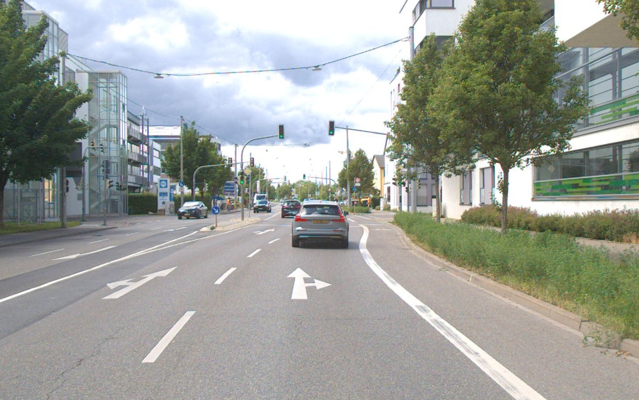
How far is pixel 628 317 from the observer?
792cm

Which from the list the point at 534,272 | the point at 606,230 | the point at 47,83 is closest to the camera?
the point at 534,272

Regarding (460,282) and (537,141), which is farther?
(537,141)

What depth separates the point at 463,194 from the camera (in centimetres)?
5139

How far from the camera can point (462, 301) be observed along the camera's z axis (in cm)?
1081

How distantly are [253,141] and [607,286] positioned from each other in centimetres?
3975

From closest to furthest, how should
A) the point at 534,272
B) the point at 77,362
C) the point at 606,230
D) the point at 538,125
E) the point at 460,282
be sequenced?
the point at 77,362 → the point at 534,272 → the point at 460,282 → the point at 538,125 → the point at 606,230

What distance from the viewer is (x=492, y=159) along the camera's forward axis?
18.4 metres

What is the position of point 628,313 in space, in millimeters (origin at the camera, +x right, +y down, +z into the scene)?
(3580, 1253, 8075)

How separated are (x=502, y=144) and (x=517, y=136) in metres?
0.51

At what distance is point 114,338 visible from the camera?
7734mm

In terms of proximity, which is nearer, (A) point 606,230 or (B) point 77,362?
(B) point 77,362

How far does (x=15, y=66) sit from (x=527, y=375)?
30.1 metres

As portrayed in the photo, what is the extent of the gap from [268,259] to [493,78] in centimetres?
719

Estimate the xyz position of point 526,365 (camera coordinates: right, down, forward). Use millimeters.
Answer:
(1970, 1504, 6644)

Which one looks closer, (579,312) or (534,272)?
(579,312)

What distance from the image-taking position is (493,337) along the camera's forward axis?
7965 millimetres

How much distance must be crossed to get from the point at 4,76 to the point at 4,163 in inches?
383

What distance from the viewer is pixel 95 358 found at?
666 cm

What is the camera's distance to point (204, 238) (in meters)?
27.4

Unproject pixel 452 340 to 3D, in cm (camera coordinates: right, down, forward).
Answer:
(150, 150, 785)

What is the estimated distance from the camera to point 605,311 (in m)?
8.71

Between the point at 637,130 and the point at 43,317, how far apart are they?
22.5 metres
